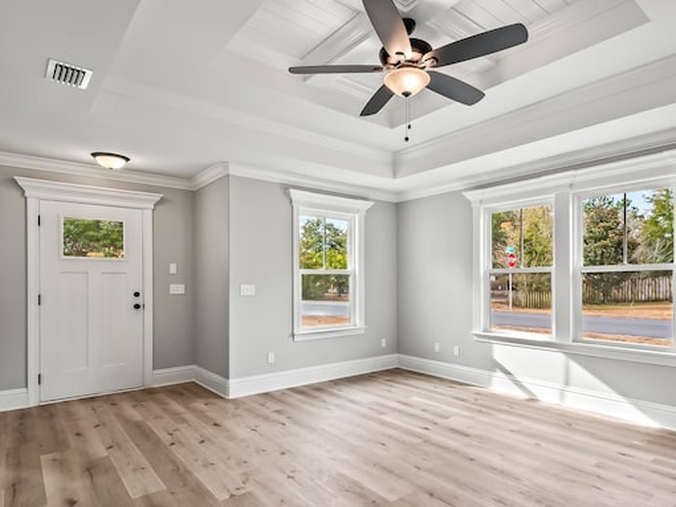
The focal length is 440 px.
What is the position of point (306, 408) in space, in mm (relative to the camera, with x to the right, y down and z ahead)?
(-302, 1532, 4290)

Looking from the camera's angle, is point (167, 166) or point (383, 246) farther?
point (383, 246)

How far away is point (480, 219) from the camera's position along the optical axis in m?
5.15

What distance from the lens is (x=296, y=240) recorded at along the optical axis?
208 inches

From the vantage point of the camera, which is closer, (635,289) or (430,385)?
(635,289)

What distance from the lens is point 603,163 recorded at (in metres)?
4.03

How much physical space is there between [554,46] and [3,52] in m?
3.37

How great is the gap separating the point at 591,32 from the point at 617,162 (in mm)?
1530

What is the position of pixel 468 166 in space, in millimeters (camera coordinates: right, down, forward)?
(1373, -909, 4612)

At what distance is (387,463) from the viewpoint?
297cm

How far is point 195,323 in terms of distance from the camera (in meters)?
5.54

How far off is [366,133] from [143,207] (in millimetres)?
2732

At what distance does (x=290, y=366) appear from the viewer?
516 cm

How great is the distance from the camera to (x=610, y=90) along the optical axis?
3.29m

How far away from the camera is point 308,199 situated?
535 cm

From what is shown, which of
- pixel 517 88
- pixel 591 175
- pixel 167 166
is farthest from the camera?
pixel 167 166

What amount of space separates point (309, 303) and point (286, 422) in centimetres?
182

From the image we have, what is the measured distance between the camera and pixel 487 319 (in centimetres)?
509

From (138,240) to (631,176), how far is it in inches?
202

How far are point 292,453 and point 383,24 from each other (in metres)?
2.83

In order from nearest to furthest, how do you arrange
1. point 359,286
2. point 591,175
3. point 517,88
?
1. point 517,88
2. point 591,175
3. point 359,286

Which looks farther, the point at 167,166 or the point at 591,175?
the point at 167,166

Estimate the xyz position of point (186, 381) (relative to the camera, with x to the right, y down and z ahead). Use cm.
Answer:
(-184, 158, 540)
